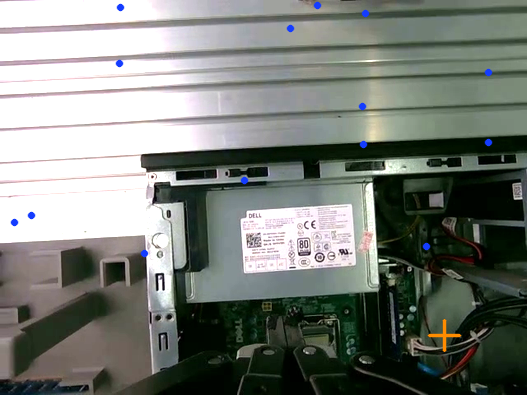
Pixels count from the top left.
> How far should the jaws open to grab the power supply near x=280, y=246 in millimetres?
76
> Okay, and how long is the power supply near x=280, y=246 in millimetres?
110
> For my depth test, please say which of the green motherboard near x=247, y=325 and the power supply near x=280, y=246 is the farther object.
green motherboard
